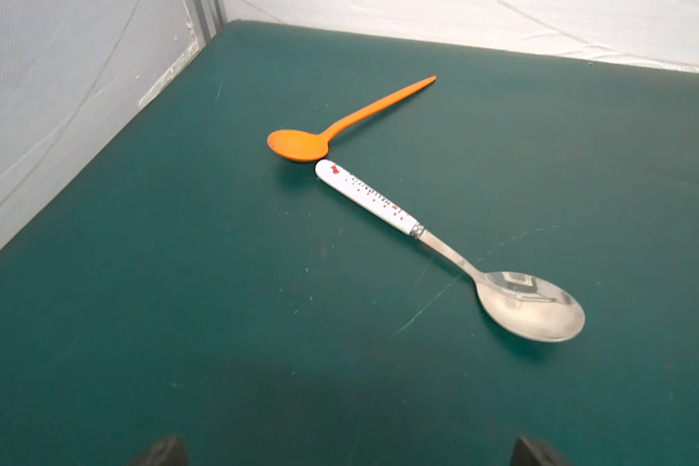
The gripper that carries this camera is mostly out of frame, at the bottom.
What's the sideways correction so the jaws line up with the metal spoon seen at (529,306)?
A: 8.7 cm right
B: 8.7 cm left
A

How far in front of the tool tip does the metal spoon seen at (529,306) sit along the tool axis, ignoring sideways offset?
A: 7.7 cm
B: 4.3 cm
A

